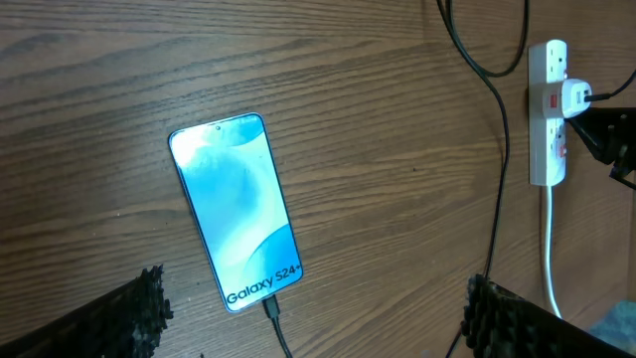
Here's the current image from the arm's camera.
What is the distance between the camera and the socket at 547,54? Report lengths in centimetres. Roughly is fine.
44 centimetres.
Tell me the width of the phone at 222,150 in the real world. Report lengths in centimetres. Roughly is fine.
7 centimetres.
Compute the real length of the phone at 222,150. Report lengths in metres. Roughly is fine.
0.16 metres.
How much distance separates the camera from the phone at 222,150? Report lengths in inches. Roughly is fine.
10 inches.
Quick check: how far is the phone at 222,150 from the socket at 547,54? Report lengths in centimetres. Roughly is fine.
46 centimetres.
